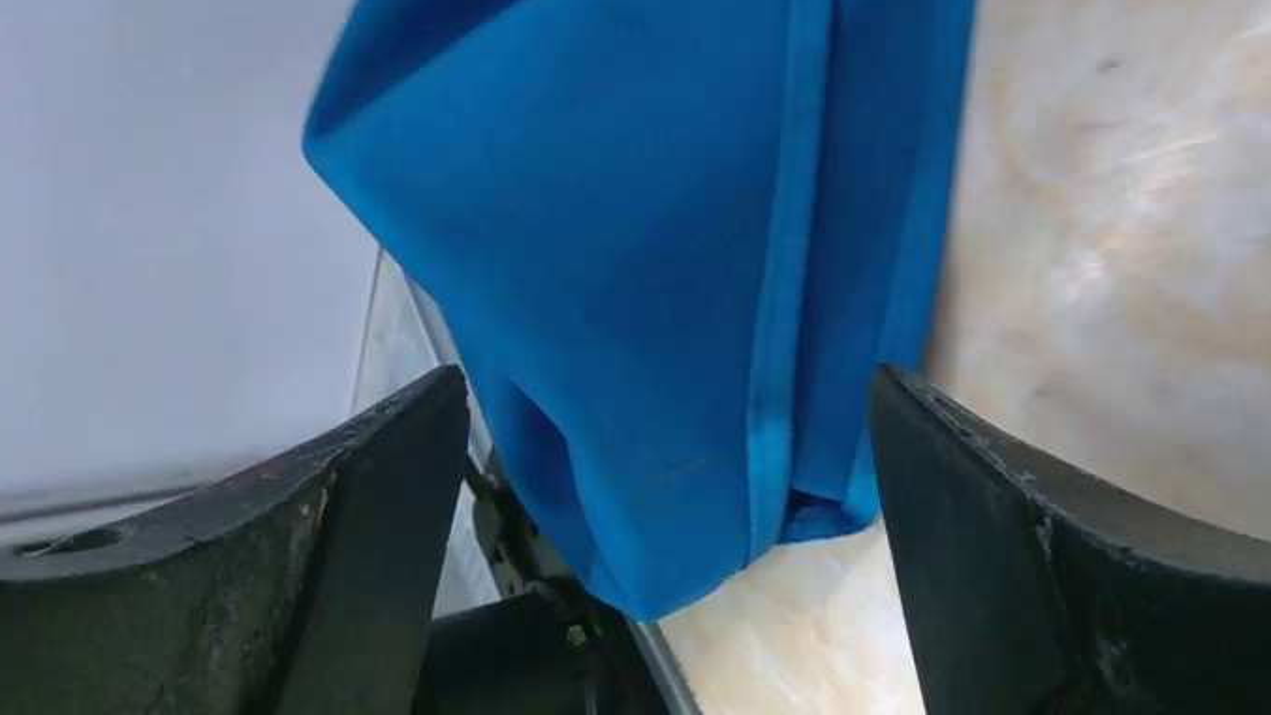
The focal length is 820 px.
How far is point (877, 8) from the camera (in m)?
0.173
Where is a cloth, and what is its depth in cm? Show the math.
Position in the image: (632, 132)
Edges: (305, 150), (942, 232)
Size in the image = sqrt((942 - 305)^2 + (232 - 150)^2) = 642 px
Actual size: about 15.1 cm
Distance from the camera = focal length * actual size / size in the image = 820 * 15.1 / 642 = 19.3 cm
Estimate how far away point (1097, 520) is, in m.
0.080
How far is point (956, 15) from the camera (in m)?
0.161
